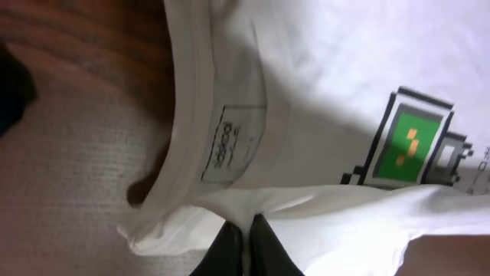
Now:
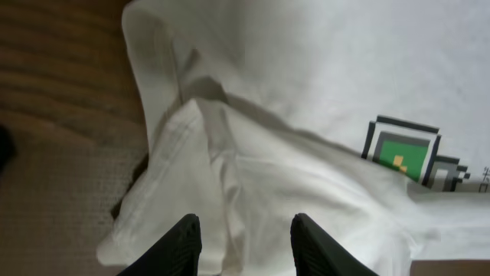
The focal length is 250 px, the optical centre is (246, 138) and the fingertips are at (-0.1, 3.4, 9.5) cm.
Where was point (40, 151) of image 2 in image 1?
[63, 95]
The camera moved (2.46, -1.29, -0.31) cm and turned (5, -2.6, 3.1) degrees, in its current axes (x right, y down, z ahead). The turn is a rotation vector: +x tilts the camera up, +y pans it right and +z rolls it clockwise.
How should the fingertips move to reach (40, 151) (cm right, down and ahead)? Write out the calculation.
Same point in image 1: (63, 95)
Lens distortion: small
Corrected for the turn = (63, 95) rotated by (-5, 2.6, -3.1) degrees = (80, 127)
Parallax in x = 80 − 40 = 40 px
Pixels from centre = 80 − 246 = -166 px
Depth = (focal length × move right − pixels from centre × move ahead) ÷ parallax = (250 × 2.46 − (-166) × (-0.31)) ÷ 40 = (615 − 51.46) ÷ 40 = 563.54 ÷ 40 = 14.1 cm
Right of the camera ≈ -11.8 cm
Down from the camera ≈ 0.7 cm
From the fingertips = (right, down, depth) − fingertips = (-11.8, 0.7, 14.1) − (-0.1, 3.4, 9.5) = (-11.7, -2.7, 4.6) cm
Is that point where the fingertips would close? no
